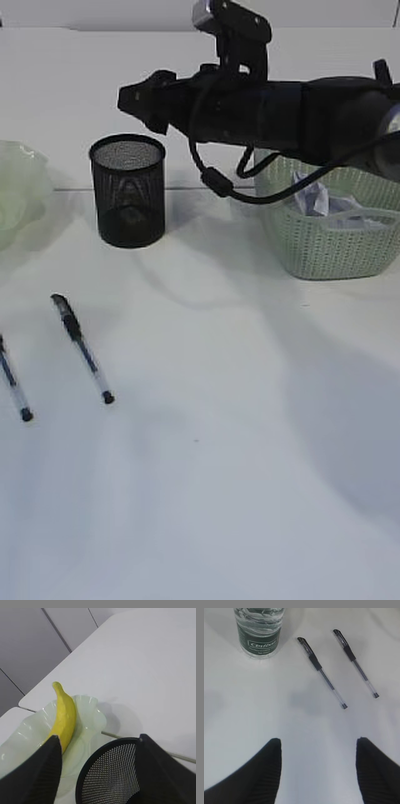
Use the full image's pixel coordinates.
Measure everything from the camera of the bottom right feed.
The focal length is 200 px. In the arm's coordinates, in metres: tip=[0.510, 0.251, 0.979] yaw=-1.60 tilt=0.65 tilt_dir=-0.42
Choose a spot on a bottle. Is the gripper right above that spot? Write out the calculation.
Bottle: pixel (259, 632)
Spot straight below the gripper: (280, 748)
Gap right in the image ≈ -0.042 m
Gap up in the image ≈ 0.143 m
Image right, in the arm's axes = (cos(yaw), sin(yaw)) = (cos(-1.60), sin(-1.60)) = (-0.029, -1.000)
Image up, in the arm's axes = (-sin(yaw), cos(yaw)) = (1.000, -0.029)
Move = gap right * image right + gap up * image up = -0.042 * (-0.029, -1.000) + 0.143 * (1.000, -0.029) = (0.144, 0.038) m
Target = tip + move = (0.510, 0.251) + (0.144, 0.038) = (0.654, 0.289) m
Distance to move = sqrt(0.144^2 + 0.038^2) = 0.149 m
Lined up (within 0.02 m)? 0.149 >= 0.02, so no
